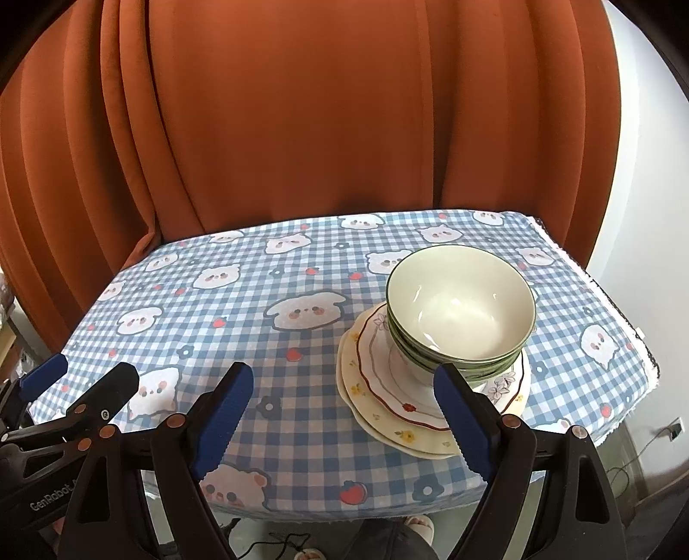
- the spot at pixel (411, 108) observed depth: 46.0cm
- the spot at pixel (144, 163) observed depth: 45.7cm
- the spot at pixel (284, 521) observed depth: 18.9cm
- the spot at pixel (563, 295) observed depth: 36.9cm
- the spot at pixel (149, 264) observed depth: 56.2cm
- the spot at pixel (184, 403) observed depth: 26.5cm
